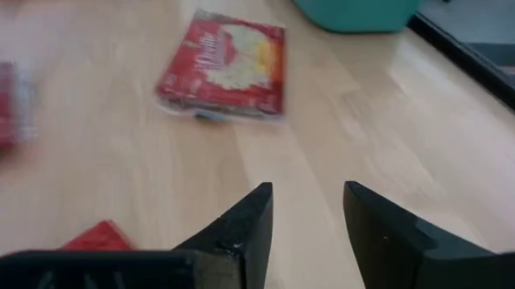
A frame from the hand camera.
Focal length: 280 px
Q1. Shift needed to aim at the red packet seen at (223, 77), excluding any forward motion? Reply in plain English.
A1. Needs 6.1 cm left and 2.4 cm up to point at the red packet seen at (223, 77).

Q2. How far does the arm still need to advance before the fingertips are even with the red packet seen at (223, 77)? Tell me briefly.
A2. 15.8 cm from the fingertips.

